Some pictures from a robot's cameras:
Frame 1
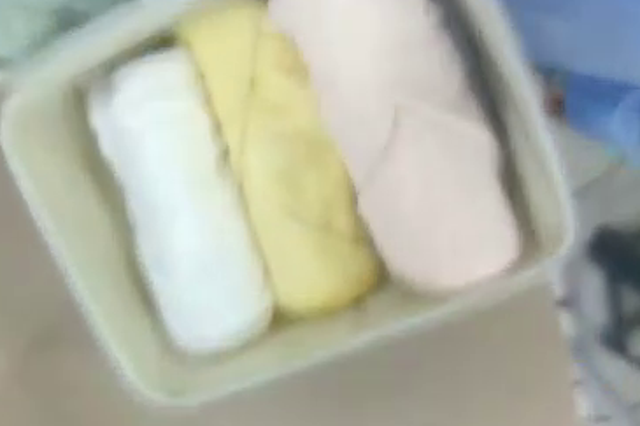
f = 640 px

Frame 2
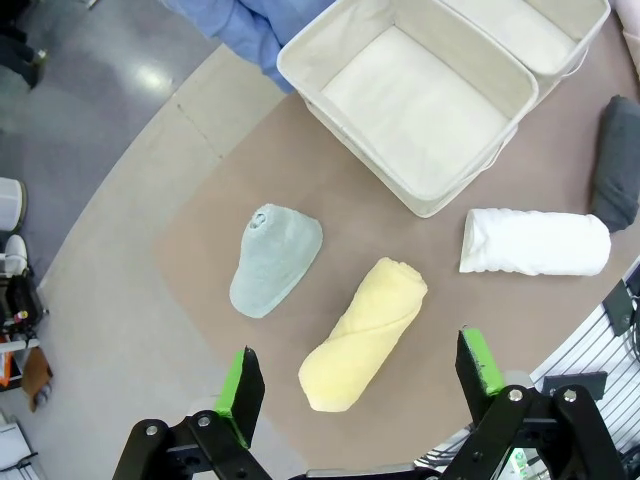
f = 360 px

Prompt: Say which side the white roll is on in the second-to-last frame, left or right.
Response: left

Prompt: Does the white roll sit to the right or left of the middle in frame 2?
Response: right

